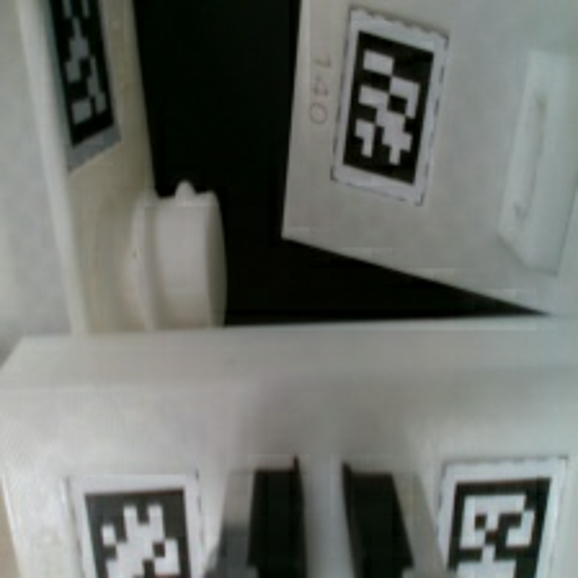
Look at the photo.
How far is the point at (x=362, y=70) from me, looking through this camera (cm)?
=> Close to 10.5 centimetres.
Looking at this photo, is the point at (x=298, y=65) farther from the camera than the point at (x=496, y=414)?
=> yep
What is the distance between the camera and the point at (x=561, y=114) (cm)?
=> That's 9.0 centimetres.
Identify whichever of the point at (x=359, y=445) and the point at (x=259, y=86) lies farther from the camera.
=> Looks like the point at (x=259, y=86).
